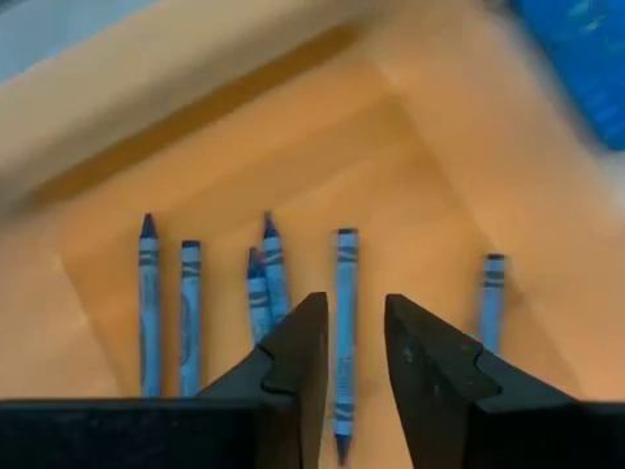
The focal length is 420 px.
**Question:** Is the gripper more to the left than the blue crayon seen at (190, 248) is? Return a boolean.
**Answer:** False

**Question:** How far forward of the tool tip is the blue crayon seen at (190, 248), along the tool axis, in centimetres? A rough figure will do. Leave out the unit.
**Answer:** 7

